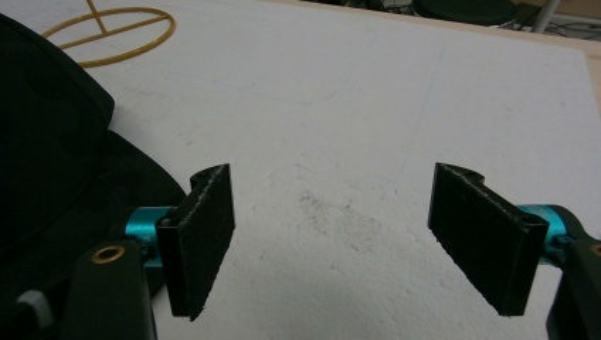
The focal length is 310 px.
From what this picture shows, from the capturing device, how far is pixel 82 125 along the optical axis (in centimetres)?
20.6

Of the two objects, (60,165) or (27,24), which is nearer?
(60,165)

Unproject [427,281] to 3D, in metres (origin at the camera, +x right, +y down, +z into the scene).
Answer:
(0.062, 0.054, 0.149)

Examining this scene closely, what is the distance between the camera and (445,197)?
0.313ft

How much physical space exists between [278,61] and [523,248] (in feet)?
0.908

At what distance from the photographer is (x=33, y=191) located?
179 mm

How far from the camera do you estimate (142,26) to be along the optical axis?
1.256 feet

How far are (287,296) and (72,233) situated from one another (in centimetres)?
12.8

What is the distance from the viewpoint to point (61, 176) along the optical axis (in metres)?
0.189

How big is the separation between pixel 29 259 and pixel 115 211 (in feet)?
0.152

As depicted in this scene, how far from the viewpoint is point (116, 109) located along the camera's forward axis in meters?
0.258

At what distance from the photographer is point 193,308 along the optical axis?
7.2 centimetres

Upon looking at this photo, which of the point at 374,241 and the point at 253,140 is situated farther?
the point at 253,140

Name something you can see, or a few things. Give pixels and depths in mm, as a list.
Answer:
- cap (53, 156): 189 mm

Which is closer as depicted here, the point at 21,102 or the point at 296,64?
the point at 21,102

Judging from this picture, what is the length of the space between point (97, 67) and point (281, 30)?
0.653 ft

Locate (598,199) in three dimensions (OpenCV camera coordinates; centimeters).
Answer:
(17.5, 1.7, 17.9)

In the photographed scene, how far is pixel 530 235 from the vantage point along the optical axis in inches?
2.61
